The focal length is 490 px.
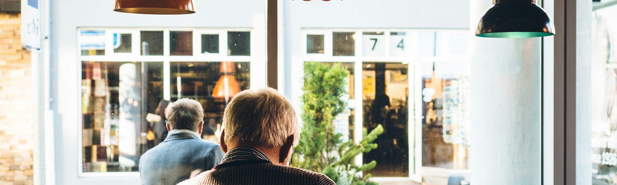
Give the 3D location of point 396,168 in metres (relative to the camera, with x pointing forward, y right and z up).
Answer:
(5.48, 0.98, -0.85)

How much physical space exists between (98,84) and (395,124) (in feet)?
11.0

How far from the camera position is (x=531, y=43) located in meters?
3.59

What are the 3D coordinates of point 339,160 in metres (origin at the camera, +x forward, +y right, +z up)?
(4.50, 0.29, -0.63)

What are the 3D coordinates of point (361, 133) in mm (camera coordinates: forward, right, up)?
(5480, 598, -455)

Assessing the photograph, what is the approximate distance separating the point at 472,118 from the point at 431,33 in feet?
6.30

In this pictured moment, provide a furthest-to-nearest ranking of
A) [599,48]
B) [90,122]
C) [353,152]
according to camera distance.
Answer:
[90,122], [353,152], [599,48]

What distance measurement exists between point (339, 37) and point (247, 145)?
4.21 m

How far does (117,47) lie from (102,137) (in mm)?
1008

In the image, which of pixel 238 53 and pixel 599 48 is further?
pixel 238 53

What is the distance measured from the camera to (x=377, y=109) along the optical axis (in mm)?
5496

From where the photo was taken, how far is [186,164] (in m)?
2.87

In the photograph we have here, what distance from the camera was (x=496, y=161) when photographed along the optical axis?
3.69 meters

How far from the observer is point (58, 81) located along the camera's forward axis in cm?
541

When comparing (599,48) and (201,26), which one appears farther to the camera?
(201,26)

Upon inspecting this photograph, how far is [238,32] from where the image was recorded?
5.41 meters

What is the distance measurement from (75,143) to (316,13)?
3.04 metres

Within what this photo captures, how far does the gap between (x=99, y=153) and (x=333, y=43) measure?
114 inches

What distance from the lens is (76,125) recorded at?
544 cm

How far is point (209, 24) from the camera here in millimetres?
5375

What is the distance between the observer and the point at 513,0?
221cm

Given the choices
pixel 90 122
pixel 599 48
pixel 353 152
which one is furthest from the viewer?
pixel 90 122

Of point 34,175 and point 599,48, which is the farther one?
point 34,175
